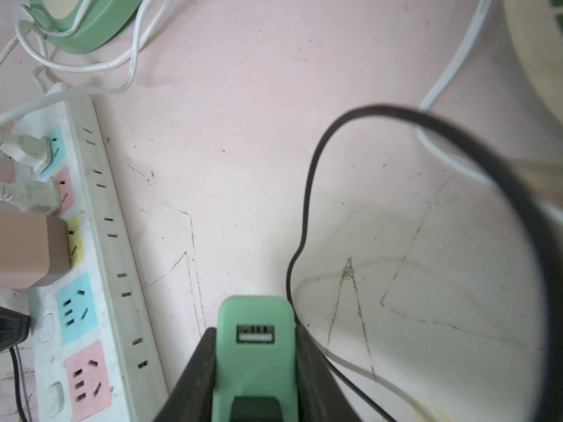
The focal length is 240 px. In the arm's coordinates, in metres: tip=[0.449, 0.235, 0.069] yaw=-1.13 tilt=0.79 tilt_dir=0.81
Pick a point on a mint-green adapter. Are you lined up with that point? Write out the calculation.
Mint-green adapter: pixel (254, 363)
Spot straight below the gripper: (253, 341)
Gap right in the image ≈ 0.006 m
Gap up in the image ≈ -0.002 m
Image right, in the arm's axes = (cos(yaw), sin(yaw)) = (cos(-1.13), sin(-1.13)) = (0.427, -0.904)
Image up, in the arm's axes = (-sin(yaw), cos(yaw)) = (0.904, 0.427)
Move = gap right × image right + gap up × image up = 0.006 × (0.427, -0.904) + (-0.002) × (0.904, 0.427) = (0.001, -0.006) m
New position = tip + move = (0.449, 0.235) + (0.001, -0.006) = (0.450, 0.229) m
Distance to move = √(0.001² + (-0.006)²) = 0.006 m
Lined up (within 0.02 m)? 0.006 < 0.02, so yes
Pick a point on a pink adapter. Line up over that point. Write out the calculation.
Pink adapter: pixel (11, 248)
Spot straight below the gripper: (253, 341)
Gap right in the image ≈ -0.147 m
Gap up in the image ≈ 0.036 m
Image right, in the arm's axes = (cos(yaw), sin(yaw)) = (cos(-1.13), sin(-1.13)) = (0.427, -0.904)
Image up, in the arm's axes = (-sin(yaw), cos(yaw)) = (0.904, 0.427)
Move = gap right × image right + gap up × image up = -0.147 × (0.427, -0.904) + 0.036 × (0.904, 0.427) = (-0.030, 0.148) m
New position = tip + move = (0.449, 0.235) + (-0.030, 0.148) = (0.419, 0.383) m
Distance to move = √((-0.030)² + 0.148²) = 0.151 m
Already lined up (within 0.02 m)? 0.151 ≥ 0.02, so no
